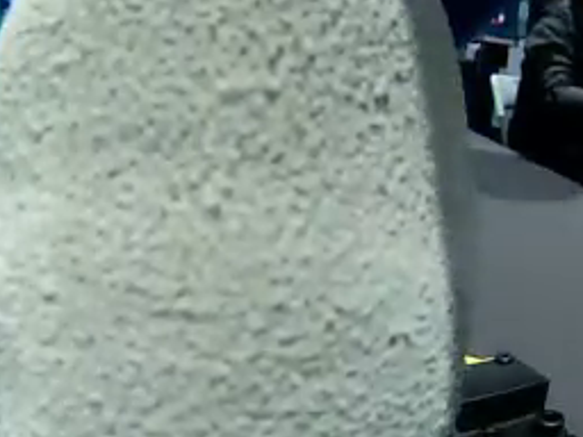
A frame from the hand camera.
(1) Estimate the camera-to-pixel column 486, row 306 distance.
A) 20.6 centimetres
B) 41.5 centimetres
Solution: A
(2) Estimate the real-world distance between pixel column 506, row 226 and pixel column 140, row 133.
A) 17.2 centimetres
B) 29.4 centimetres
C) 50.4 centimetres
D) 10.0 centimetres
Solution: B
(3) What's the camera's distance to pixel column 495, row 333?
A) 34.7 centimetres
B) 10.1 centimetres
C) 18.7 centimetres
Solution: C
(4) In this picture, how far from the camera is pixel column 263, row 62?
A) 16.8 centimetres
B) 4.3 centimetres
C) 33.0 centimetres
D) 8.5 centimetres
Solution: B
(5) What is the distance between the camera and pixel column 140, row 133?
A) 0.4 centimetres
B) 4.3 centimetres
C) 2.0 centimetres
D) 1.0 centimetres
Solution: B
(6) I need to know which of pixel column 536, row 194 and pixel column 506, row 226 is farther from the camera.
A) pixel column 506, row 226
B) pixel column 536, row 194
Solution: B
